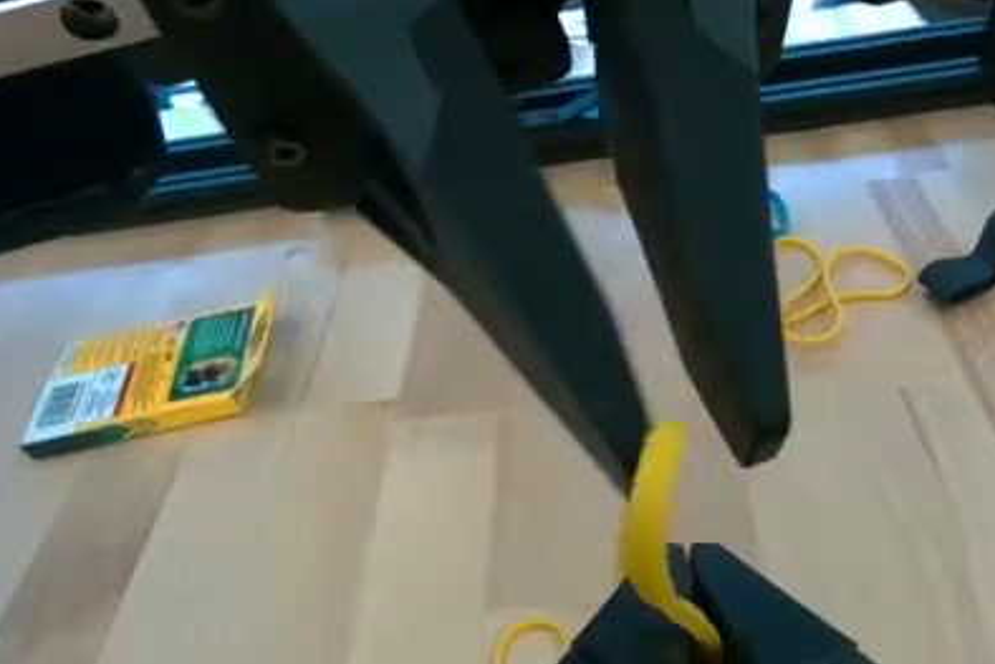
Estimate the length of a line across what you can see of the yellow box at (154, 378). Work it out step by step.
Physical size: about 10.9 cm
Edges: (35, 407), (263, 352)
Size in the image = sqrt((263 - 35)^2 + (407 - 352)^2) = 235 px
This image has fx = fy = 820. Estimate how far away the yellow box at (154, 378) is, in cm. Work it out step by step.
Depth = focal length * physical size / size in the image = 820 * 10.9 / 235 = 38.0 cm
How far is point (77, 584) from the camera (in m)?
0.311
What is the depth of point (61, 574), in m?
0.315
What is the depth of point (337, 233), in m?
0.466
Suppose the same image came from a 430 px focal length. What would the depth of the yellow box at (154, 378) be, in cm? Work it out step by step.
Depth = focal length * physical size / size in the image = 430 * 10.9 / 235 = 19.9 cm
